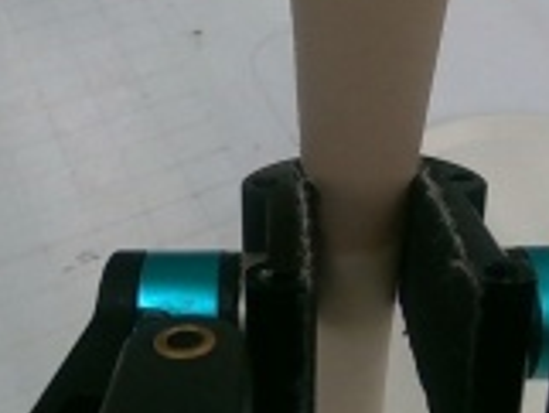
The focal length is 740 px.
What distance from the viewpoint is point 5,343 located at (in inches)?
11.68

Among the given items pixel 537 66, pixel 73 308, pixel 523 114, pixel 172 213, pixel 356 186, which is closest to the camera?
pixel 356 186

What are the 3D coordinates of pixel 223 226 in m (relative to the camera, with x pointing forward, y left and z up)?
(0.332, 0.023, -0.009)

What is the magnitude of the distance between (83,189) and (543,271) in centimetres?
28.4

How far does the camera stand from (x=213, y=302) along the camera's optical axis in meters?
0.083

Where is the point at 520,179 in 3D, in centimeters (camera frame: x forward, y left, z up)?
(34.0, -11.3, 1.3)

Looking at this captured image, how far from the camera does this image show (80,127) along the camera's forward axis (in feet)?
1.183

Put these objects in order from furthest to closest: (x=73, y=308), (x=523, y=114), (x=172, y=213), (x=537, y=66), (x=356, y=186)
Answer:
1. (x=537, y=66)
2. (x=523, y=114)
3. (x=172, y=213)
4. (x=73, y=308)
5. (x=356, y=186)

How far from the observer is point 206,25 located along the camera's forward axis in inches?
15.95

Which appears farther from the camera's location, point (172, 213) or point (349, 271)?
point (172, 213)

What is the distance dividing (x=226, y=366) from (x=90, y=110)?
31.9 cm

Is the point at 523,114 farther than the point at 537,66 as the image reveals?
No

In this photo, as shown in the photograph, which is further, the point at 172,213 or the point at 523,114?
the point at 523,114

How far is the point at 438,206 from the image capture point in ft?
0.297

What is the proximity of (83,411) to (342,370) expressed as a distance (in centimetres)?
5.9

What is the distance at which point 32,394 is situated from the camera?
0.285 metres

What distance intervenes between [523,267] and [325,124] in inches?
1.11

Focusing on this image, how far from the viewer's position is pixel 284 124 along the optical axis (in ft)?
1.206

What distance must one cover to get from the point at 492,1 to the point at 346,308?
14.23 inches

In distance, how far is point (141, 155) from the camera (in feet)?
1.156

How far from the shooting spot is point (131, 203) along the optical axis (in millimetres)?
337

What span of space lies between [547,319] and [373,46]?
34mm

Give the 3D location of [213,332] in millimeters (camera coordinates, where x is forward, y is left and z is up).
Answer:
(70, 6, -12)
